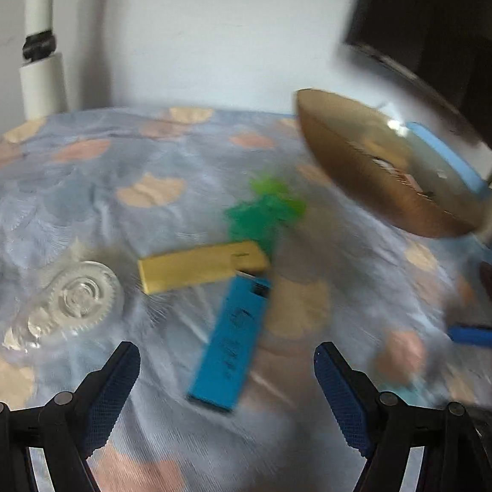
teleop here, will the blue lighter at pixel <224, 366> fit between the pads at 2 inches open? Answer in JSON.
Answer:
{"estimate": true}
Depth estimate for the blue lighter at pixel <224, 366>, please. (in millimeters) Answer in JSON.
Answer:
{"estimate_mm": 130}
